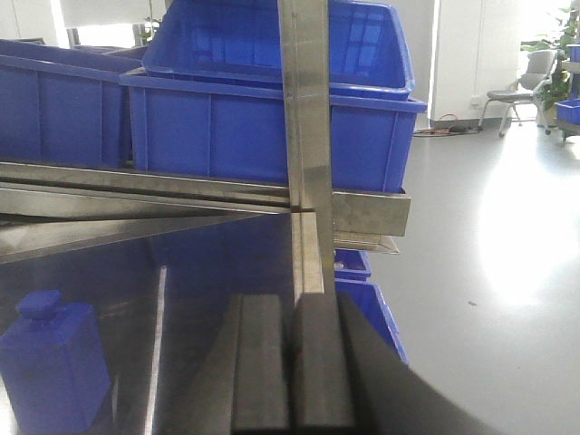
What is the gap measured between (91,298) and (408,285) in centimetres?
152.4

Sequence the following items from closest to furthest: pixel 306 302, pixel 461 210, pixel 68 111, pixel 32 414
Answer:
pixel 306 302
pixel 32 414
pixel 68 111
pixel 461 210

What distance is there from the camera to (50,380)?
0.28 metres

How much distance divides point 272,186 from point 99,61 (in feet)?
1.63

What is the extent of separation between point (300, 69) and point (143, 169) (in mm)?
299

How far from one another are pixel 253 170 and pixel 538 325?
49.65 inches

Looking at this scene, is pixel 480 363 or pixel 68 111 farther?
pixel 480 363

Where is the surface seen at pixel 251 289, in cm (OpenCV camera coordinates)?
(-3.8, 8.8, 45.1)

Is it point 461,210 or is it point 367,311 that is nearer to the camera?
point 367,311

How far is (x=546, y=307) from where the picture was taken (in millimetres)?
1593

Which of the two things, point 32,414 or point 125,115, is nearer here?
point 32,414

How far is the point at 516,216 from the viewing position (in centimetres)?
239.7

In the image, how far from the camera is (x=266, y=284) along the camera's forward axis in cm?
46.3

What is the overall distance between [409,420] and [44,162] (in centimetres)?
76.2

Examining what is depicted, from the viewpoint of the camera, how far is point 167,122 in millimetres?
692

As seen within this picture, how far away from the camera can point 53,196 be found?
0.67m

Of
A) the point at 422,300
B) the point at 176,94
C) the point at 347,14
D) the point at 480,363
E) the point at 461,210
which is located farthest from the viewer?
the point at 461,210

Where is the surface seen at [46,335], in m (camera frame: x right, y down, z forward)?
(-0.146, 0.080, 0.271)

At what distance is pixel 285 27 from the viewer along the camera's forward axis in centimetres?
58.1

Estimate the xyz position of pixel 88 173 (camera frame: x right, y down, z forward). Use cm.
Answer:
(-30.6, -4.4, 68.8)

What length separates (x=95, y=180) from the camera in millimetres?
691

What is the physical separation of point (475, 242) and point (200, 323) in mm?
1990

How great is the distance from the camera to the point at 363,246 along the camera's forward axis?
0.74m
